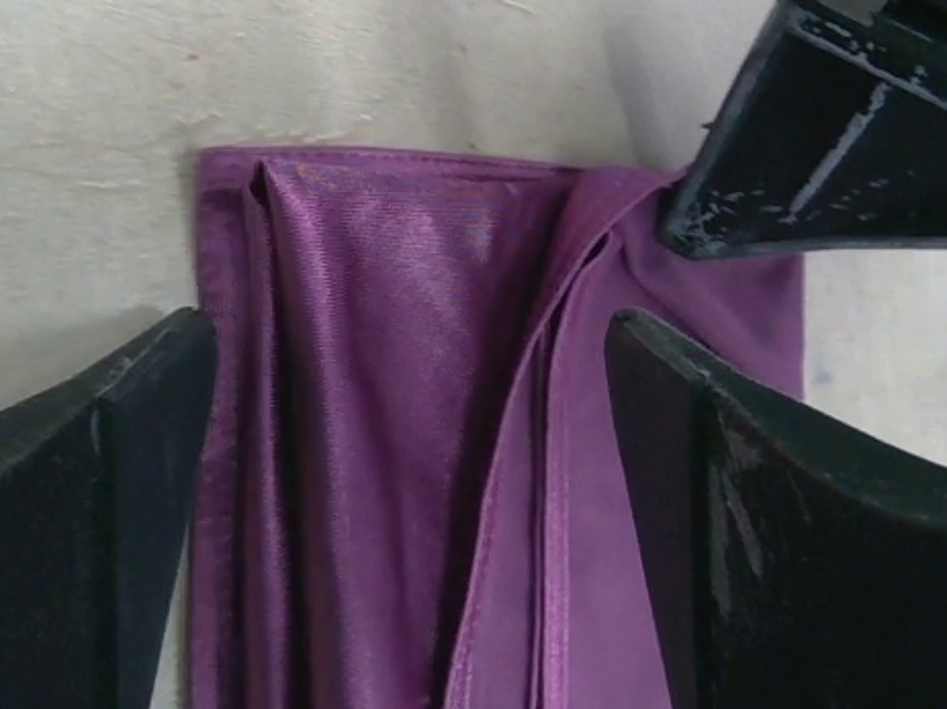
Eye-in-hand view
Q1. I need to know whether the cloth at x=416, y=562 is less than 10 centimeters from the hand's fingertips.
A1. yep

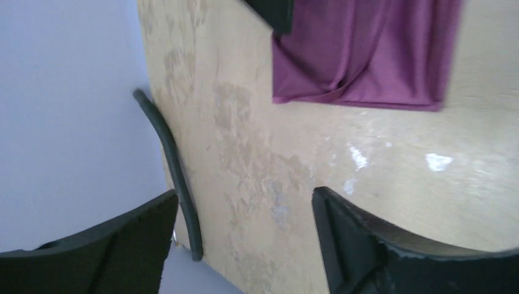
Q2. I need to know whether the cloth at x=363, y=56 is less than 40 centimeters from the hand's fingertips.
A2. yep

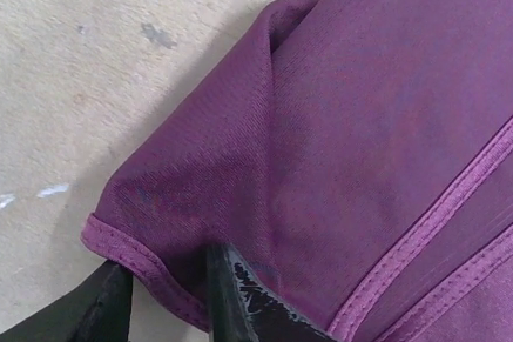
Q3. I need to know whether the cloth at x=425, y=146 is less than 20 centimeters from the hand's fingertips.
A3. yep

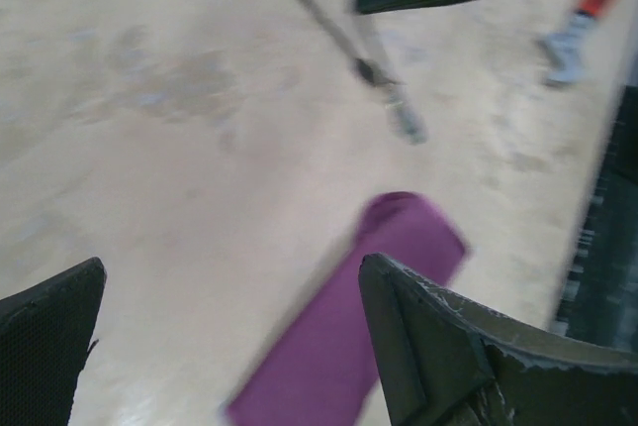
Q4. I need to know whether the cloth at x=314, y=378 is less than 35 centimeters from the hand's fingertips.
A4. yep

